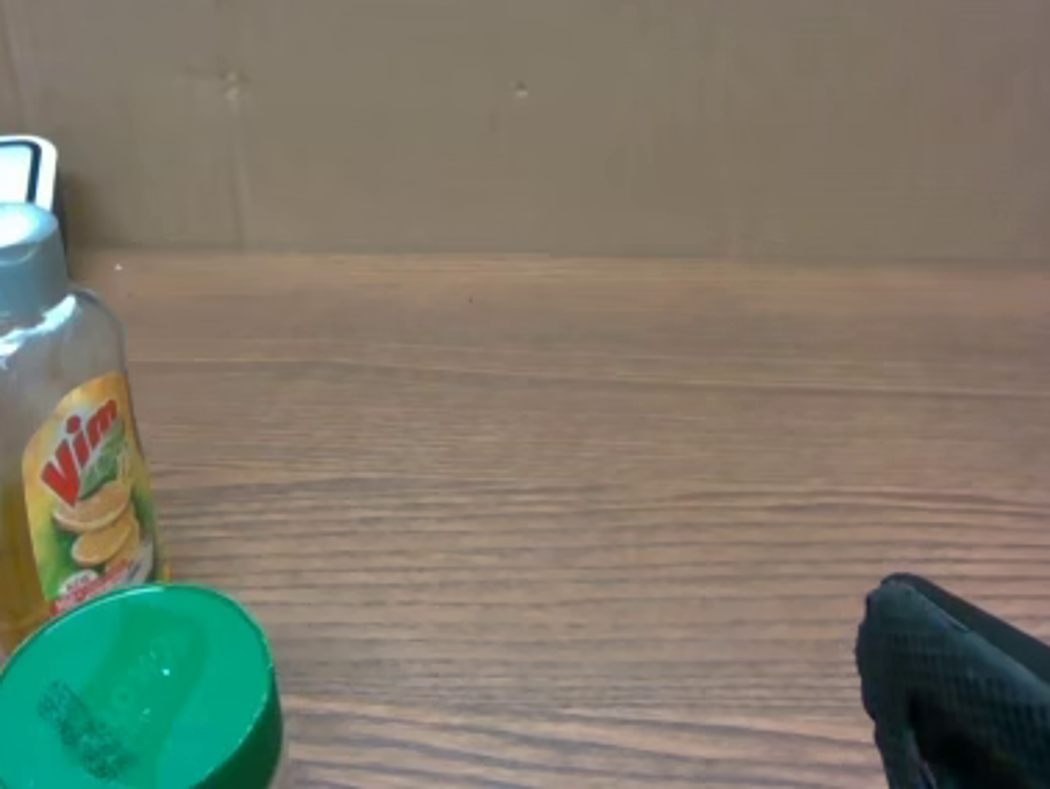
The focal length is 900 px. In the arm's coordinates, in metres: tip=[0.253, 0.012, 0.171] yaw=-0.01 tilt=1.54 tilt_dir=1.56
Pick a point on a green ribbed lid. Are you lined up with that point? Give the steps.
Green ribbed lid: pixel (134, 695)
Where the gripper would land if lowered straight down: below the picture
Error right in the picture ≈ -0.070 m
Error up in the picture ≈ 0.073 m
Picture right, in the arm's axes = (cos(yaw), sin(yaw)) = (cos(-0.01), sin(-0.01)) = (1.000, -0.010)
Picture up, in the arm's axes = (-sin(yaw), cos(yaw)) = (0.010, 1.000)
Move = error right × picture right + error up × picture up = -0.070 × (1.000, -0.010) + 0.073 × (0.010, 1.000) = (-0.069, 0.074) m
Target = tip + move = (0.253, 0.012) + (-0.069, 0.074) = (0.184, 0.086) m
Distance to move = √((-0.069)² + 0.074²) = 0.101 m
Lined up (within 0.02 m)? 0.101 ≥ 0.02, so no
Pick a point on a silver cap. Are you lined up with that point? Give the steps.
Silver cap: pixel (4, 237)
Where the gripper would land if lowered straight down: below the picture
Error right in the picture ≈ -0.121 m
Error up in the picture ≈ 0.161 m
Picture right, in the arm's axes = (cos(yaw), sin(yaw)) = (cos(-0.01), sin(-0.01)) = (1.000, -0.010)
Picture up, in the arm's axes = (-sin(yaw), cos(yaw)) = (0.010, 1.000)
Move = error right × picture right + error up × picture up = -0.121 × (1.000, -0.010) + 0.161 × (0.010, 1.000) = (-0.119, 0.162) m
Target = tip + move = (0.253, 0.012) + (-0.119, 0.162) = (0.134, 0.174) m
Distance to move = √((-0.119)² + 0.162²) = 0.201 m
Lined up (within 0.02 m)? 0.201 ≥ 0.02, so no
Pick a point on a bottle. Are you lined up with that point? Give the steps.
Bottle: pixel (34, 384)
Where the gripper would land if lowered straight down: below the picture
Error right in the picture ≈ -0.118 m
Error up in the picture ≈ 0.151 m
Picture right, in the arm's axes = (cos(yaw), sin(yaw)) = (cos(-0.01), sin(-0.01)) = (1.000, -0.010)
Picture up, in the arm's axes = (-sin(yaw), cos(yaw)) = (0.010, 1.000)
Move = error right × picture right + error up × picture up = -0.118 × (1.000, -0.010) + 0.151 × (0.010, 1.000) = (-0.116, 0.152) m
Target = tip + move = (0.253, 0.012) + (-0.116, 0.152) = (0.137, 0.164) m
Distance to move = √((-0.116)² + 0.152²) = 0.191 m
Lined up (within 0.02 m)? 0.191 ≥ 0.02, so no
